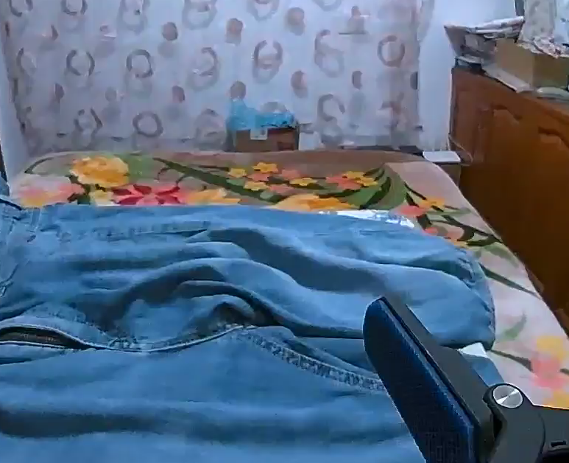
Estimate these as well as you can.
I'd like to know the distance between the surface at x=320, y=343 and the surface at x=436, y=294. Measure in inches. about 4.1in
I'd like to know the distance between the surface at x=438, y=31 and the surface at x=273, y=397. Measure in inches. about 86.2in
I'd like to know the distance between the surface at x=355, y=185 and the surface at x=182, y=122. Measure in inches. about 45.1in
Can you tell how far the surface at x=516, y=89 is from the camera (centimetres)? about 158.9cm
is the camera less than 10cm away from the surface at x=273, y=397 no
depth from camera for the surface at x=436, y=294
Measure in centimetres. about 33.7cm
